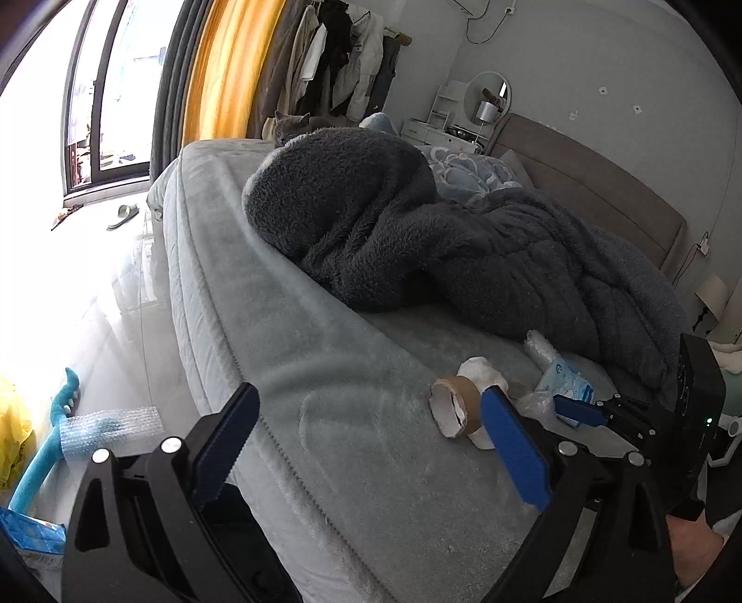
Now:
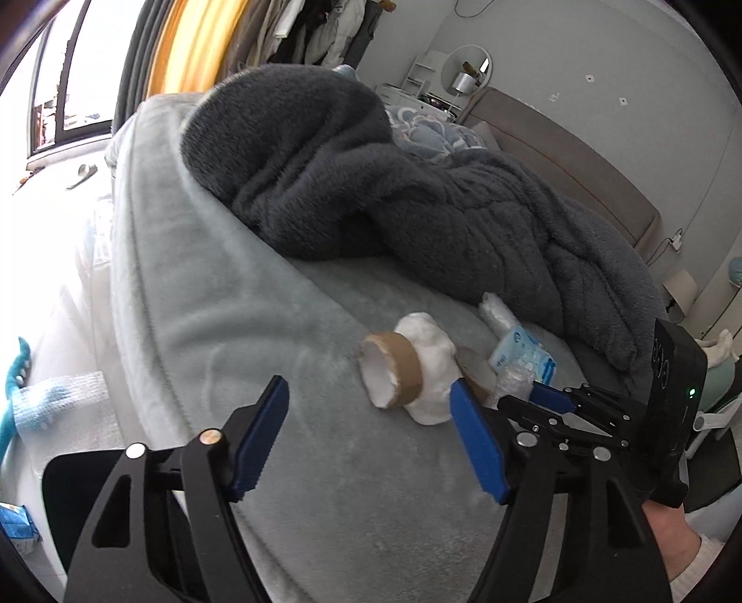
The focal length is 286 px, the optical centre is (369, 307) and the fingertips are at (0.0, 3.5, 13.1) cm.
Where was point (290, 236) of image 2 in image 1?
[361, 294]
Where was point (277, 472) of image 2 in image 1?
[369, 494]
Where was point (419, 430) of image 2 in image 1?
[480, 454]
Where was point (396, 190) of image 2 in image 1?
[451, 250]
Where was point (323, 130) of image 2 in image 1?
[381, 194]
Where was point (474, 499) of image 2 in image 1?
[525, 509]
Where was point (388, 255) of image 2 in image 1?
[443, 302]
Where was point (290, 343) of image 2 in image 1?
[371, 389]
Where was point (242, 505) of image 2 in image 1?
[338, 523]
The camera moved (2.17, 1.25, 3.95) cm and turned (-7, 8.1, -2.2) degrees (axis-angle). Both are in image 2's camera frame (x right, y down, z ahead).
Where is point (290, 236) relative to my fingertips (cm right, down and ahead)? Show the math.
Same point in image 1: (361, 294)
Lens distortion: too large to triangulate
Estimated depth: about 23.1 cm
Right of the camera: about -6.7 cm
Down from the camera: about -6.0 cm
From the fingertips = (right, down, depth) - fingertips = (-6.7, -6.0, 23.1) - (0.0, 3.5, 13.1) = (-6.7, -9.5, 10.0) cm
Is that point where the fingertips would close? no
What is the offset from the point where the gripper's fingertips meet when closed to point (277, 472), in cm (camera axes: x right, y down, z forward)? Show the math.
Same point in image 1: (369, 494)
Lens distortion: too large to triangulate
Estimated depth: about 12.9 cm
Right of the camera: about -4.9 cm
Down from the camera: about 8.9 cm
From the fingertips = (right, down, depth) - fingertips = (-4.9, 8.9, 12.9) - (0.0, 3.5, 13.1) = (-4.9, 5.4, -0.2) cm
Is that point where the fingertips would close? no
